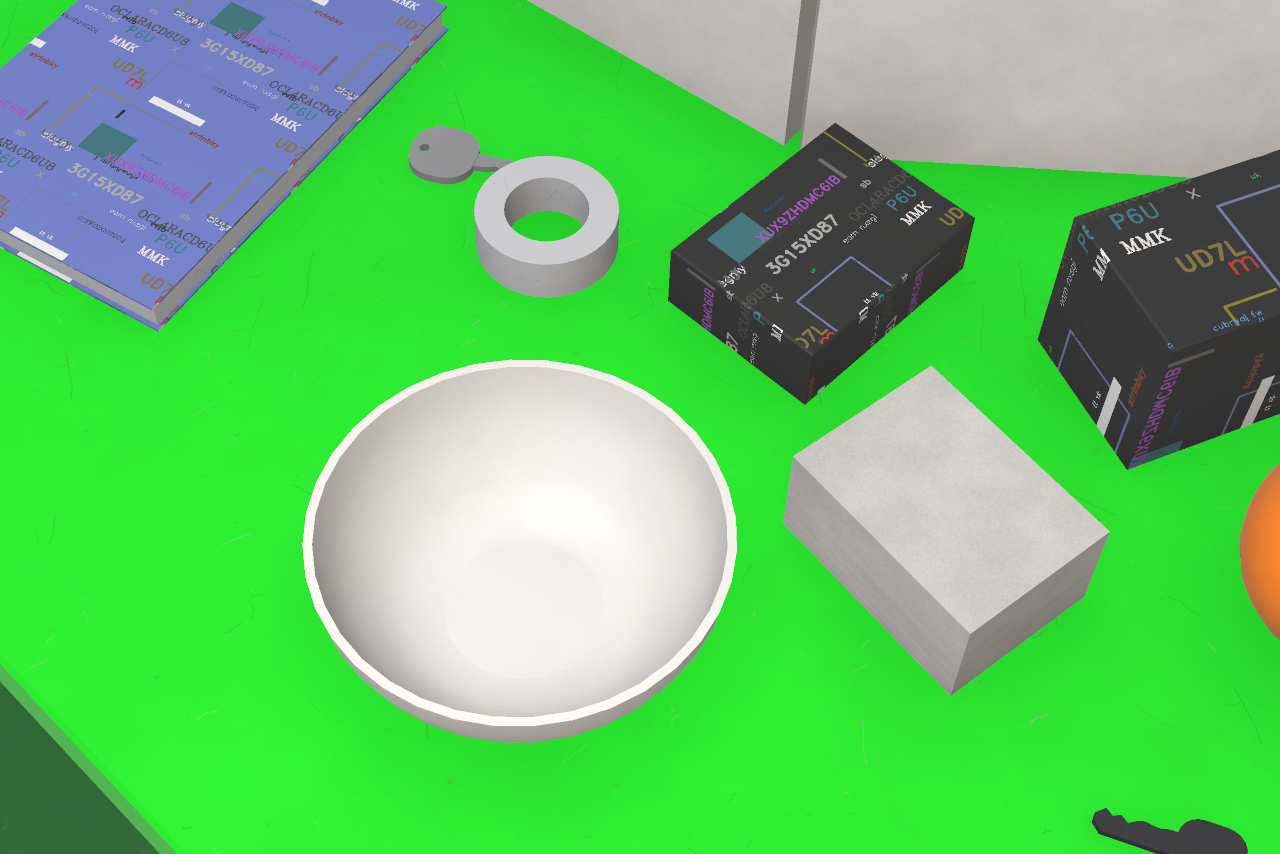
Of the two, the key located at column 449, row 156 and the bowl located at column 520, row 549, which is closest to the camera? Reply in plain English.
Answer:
The nearer to the camera, of the key located at column 449, row 156 and the bowl located at column 520, row 549, is the bowl.
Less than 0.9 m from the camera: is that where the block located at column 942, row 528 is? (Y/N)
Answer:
Y
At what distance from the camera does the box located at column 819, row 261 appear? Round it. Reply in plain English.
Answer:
The box located at column 819, row 261 sits 0.72 m from the camera.
